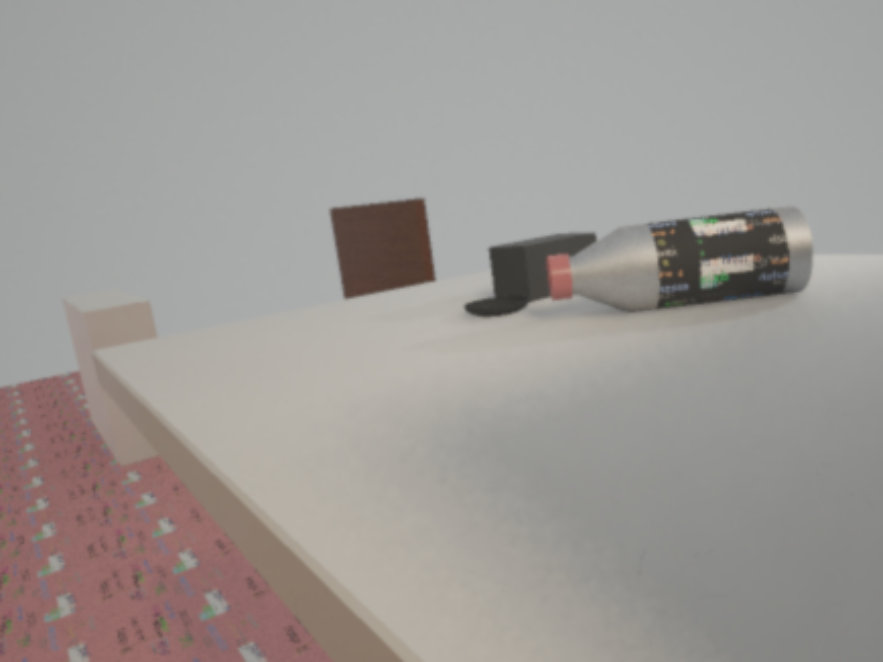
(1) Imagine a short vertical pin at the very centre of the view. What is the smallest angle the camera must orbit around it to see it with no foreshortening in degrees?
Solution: 11°
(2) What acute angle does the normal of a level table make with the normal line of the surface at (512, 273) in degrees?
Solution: 90°
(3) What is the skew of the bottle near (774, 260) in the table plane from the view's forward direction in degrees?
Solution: 85°
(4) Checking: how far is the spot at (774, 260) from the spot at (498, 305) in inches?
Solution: 8 inches
